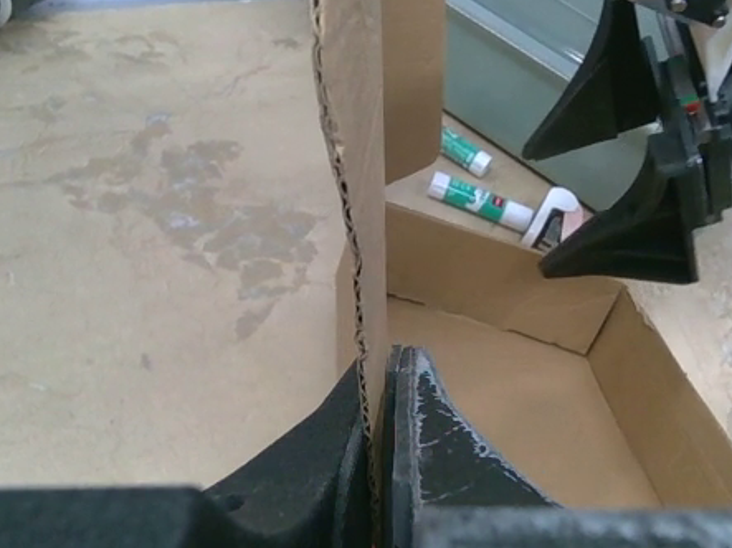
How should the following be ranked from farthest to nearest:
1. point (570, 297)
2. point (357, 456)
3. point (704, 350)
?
point (704, 350) > point (570, 297) > point (357, 456)

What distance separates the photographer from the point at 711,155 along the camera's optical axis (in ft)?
0.962

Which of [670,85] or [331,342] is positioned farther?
[331,342]

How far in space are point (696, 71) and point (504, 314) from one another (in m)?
0.210

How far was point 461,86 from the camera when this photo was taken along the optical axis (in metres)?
0.589

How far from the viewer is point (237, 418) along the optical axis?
39.7 cm

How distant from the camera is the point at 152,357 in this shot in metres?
0.407

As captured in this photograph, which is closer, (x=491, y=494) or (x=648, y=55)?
(x=491, y=494)

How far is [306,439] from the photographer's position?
0.100 meters

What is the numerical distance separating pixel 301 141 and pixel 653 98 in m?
0.274

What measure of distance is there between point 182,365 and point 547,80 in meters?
0.331

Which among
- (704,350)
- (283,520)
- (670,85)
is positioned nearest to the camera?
(283,520)

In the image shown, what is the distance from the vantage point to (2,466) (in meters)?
0.354

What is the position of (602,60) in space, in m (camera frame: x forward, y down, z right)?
(0.356, -0.112, 0.124)

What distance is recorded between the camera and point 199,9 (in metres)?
0.632

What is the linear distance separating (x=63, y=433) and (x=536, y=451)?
0.250m

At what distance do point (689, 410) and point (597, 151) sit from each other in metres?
0.232

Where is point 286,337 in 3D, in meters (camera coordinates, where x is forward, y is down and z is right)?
(0.437, 0.038, -0.047)

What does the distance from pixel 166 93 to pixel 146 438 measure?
28.4 cm

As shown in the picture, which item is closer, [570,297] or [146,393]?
[146,393]

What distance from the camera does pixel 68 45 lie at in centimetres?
55.7

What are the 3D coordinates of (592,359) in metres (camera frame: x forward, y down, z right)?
(0.458, 0.056, 0.149)

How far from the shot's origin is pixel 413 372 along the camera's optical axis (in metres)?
0.135
